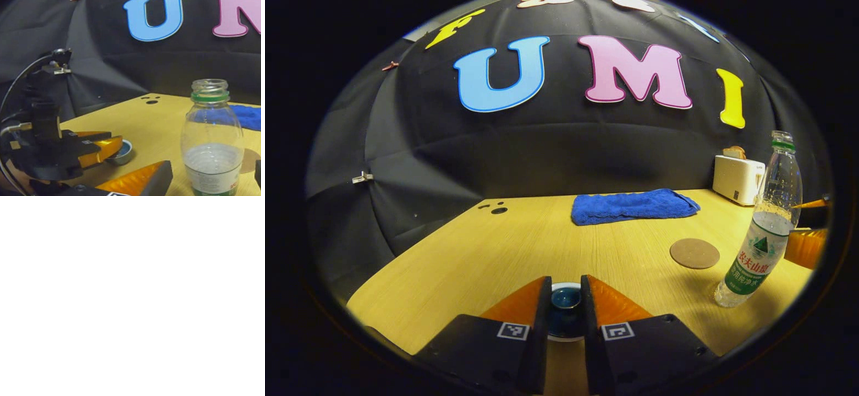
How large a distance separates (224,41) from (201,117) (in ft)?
1.579

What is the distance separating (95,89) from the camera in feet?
2.836

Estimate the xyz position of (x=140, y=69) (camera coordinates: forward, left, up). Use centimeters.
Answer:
(78.3, -4.4, 15.7)

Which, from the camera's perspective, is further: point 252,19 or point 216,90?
point 252,19

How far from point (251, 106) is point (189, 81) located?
11.61 inches

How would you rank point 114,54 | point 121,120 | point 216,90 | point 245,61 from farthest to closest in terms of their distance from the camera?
1. point 114,54
2. point 121,120
3. point 245,61
4. point 216,90

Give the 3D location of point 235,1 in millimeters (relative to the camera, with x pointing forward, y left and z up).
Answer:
(356, -281, 390)

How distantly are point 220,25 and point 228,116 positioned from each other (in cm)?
49.0

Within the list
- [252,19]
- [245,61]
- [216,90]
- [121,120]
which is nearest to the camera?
[216,90]

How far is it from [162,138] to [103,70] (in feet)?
1.748

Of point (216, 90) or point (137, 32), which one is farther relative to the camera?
point (137, 32)

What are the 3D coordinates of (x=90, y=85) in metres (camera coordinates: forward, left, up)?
(0.856, 0.240, 0.078)

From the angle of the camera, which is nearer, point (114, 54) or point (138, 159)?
point (138, 159)

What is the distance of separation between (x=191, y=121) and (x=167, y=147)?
0.256m

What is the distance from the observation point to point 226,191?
13.5 centimetres

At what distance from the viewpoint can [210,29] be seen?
0.479 m

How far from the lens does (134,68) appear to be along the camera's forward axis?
78.7 centimetres

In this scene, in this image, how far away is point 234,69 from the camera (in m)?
0.482

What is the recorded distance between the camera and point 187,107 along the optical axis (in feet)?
1.962

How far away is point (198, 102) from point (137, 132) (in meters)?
0.374

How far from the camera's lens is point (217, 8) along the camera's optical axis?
41.6cm

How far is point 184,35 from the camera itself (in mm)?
563

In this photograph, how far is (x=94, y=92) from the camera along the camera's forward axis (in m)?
0.875
